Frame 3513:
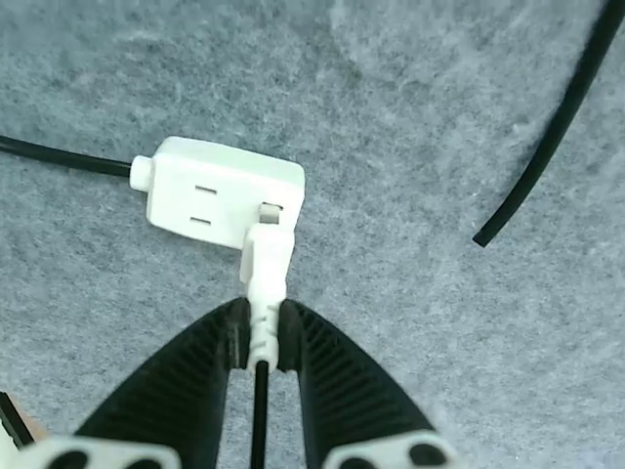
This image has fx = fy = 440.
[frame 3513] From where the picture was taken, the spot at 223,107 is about 15.7cm away.
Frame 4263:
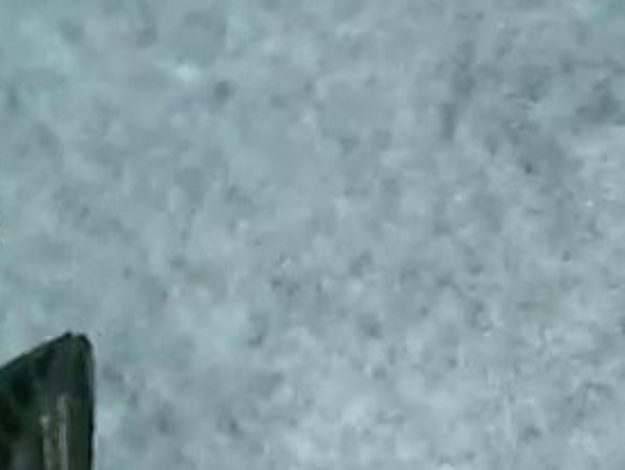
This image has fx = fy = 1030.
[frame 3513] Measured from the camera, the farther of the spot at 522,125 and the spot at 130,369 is the spot at 130,369.
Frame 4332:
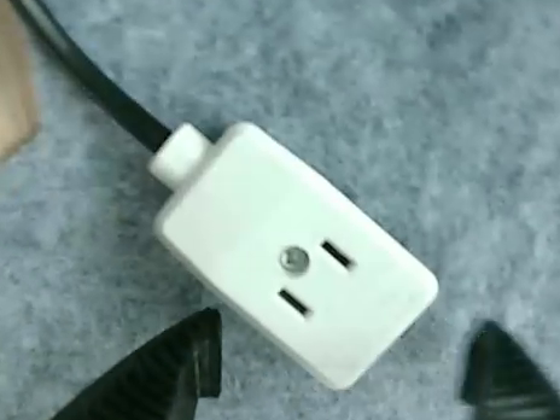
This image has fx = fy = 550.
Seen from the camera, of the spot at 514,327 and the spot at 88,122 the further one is the spot at 514,327.
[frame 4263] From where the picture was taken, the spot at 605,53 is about 16.6cm away.
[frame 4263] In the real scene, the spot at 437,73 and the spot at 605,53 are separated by 2.6cm, point to point.
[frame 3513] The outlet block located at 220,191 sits 15.2cm from the camera.
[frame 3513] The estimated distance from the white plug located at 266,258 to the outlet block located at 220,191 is 3.2cm.
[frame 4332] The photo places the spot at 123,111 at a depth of 12.0cm.
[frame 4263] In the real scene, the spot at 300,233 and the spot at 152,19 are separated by 4.4cm, point to point.
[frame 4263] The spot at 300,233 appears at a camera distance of 17.5cm.
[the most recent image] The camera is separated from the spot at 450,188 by 13.8cm.
